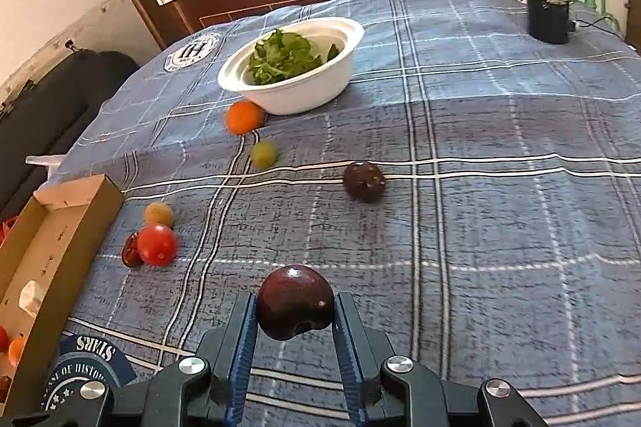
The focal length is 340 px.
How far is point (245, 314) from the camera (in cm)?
10.5
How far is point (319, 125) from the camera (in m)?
0.28
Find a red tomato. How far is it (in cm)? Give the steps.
Location: (158, 243)
Endpoints: (157, 223), (157, 266)
Size in the image = 266 - 223 = 43 px
Actual size: about 3.2 cm
Depth = focal length * actual size / size in the image = 340 * 3.2 / 43 = 25.3 cm
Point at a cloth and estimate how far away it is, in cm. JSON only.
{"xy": [538, 243], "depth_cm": 15.4}
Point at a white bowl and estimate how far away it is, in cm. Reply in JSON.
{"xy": [309, 91], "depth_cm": 27.8}
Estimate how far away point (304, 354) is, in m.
0.17
